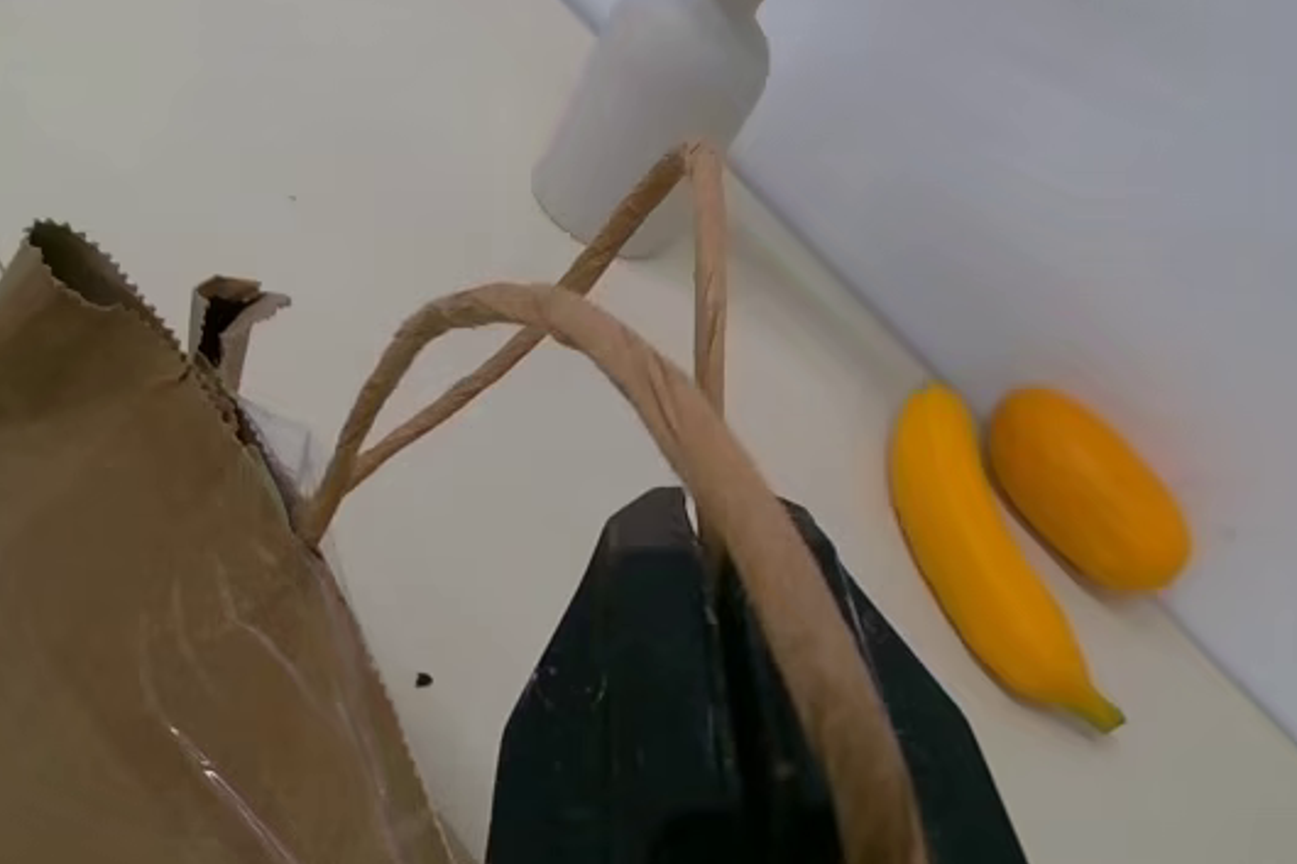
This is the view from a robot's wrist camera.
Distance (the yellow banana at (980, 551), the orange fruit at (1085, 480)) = 9.4 cm.
